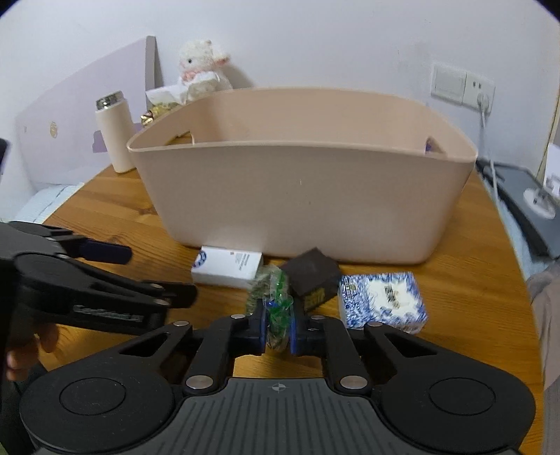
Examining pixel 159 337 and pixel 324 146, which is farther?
pixel 324 146

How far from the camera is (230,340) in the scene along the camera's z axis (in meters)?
0.080

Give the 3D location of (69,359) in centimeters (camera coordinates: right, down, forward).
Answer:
(-19.4, 10.6, 16.5)

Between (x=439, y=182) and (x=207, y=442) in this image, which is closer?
(x=207, y=442)

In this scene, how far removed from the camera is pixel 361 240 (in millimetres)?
200

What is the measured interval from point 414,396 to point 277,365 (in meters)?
0.136

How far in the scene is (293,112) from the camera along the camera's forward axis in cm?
31.9

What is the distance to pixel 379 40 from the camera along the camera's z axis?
0.434 metres

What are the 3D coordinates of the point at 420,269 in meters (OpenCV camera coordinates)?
(0.134, 0.023, 0.222)

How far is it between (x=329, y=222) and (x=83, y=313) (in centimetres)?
16.8

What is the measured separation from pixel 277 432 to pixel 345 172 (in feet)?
0.484

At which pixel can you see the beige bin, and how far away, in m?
(301, 196), 0.177 m

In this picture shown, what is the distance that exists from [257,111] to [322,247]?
226 millimetres

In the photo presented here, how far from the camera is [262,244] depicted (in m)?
0.222

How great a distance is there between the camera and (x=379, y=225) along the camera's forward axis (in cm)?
18.6

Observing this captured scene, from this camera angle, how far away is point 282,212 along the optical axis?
19.2cm

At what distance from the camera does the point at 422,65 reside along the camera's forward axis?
437 mm
